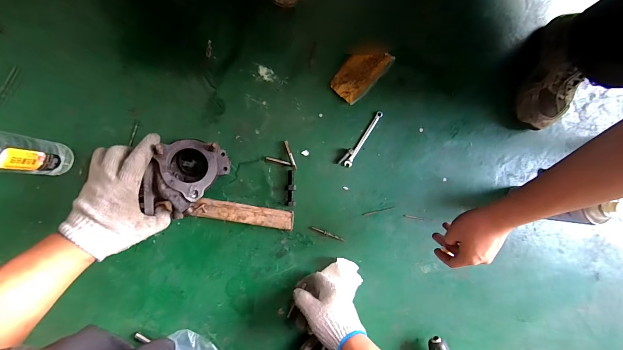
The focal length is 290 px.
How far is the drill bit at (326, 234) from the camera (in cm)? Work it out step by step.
Opposite edges: (309, 227), (343, 240)
Physical size parallel to the image plane ≈ 7.0 cm
Apparent size = √((343 − 309)² + (240 − 227)²) = 36 px
Depth = focal length × physical size / apparent size = 290 × 7.0 / 36 = 56.4 cm
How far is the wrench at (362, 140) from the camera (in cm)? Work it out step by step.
Opposite edges: (380, 111), (345, 166)
Physical size parallel to the image plane ≈ 13.0 cm
Apparent size = √((380 − 345)² + (166 − 111)²) = 65 px
Depth = focal length × physical size / apparent size = 290 × 13.0 / 65 = 58.0 cm
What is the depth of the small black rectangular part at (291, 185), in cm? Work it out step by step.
Opposite edges: (291, 169), (290, 206)
Physical size parallel to the image plane ≈ 6.9 cm
Apparent size = √((291 − 290)² + (206 − 169)²) = 37 px
Depth = focal length × physical size / apparent size = 290 × 6.9 / 37 = 54.1 cm
